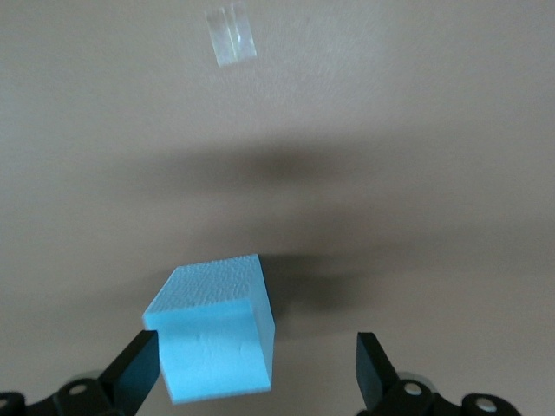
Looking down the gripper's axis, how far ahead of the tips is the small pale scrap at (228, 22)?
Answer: Approximately 3 centimetres
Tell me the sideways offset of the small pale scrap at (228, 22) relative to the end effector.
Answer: 2 centimetres left
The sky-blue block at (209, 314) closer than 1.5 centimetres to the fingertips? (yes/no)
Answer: No
